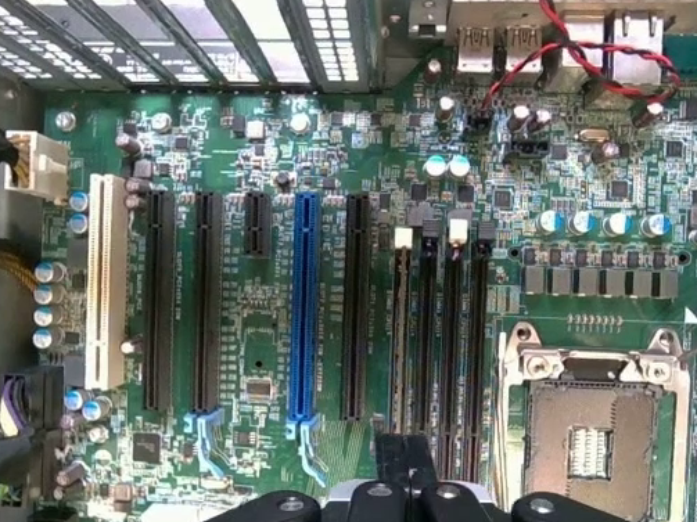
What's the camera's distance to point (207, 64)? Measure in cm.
Approx. 20.8 cm.
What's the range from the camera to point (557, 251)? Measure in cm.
Approx. 21.7 cm.
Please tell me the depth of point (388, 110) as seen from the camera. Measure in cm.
Approx. 22.6 cm.
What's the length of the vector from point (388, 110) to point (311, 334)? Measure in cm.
Approx. 9.6 cm.
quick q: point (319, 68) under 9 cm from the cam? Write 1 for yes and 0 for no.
0
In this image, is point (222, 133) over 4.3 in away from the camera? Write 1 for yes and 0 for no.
1
